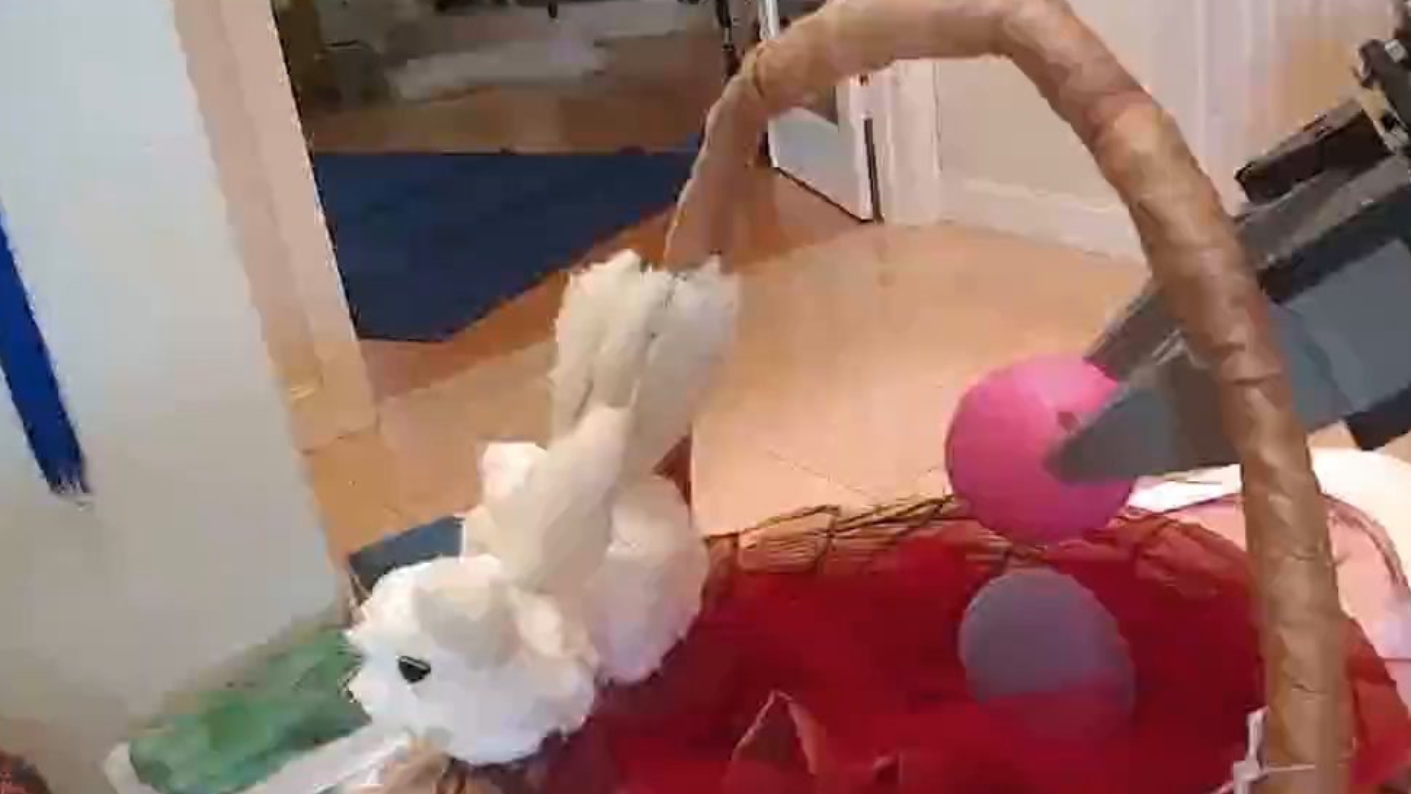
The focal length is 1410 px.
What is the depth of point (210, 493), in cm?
147.7
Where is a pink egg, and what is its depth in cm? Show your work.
Location: (1002, 425)
Opposite edges: (1017, 362), (1052, 540)
Size in the image = √((1052 − 1017)² + (540 − 362)²) = 181 px
Actual size ≈ 3.9 cm
Depth = focal length × actual size / size in the image = 1410 × 3.9 / 181 = 30.4 cm
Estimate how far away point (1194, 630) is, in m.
0.378
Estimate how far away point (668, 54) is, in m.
4.804
